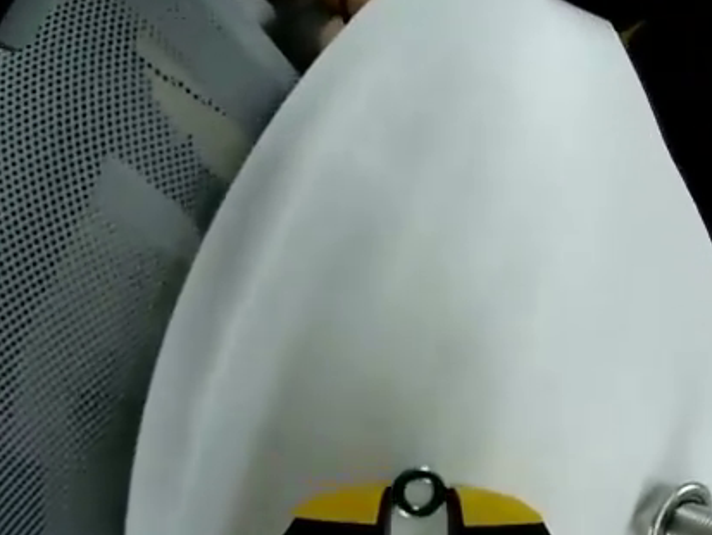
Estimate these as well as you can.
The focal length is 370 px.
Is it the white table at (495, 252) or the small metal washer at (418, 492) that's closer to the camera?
small metal washer

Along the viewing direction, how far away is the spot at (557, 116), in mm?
160

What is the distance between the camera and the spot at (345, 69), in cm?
19

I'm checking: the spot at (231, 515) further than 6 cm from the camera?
yes

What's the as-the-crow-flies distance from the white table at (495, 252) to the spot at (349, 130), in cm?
9

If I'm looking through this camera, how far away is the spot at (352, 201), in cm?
15

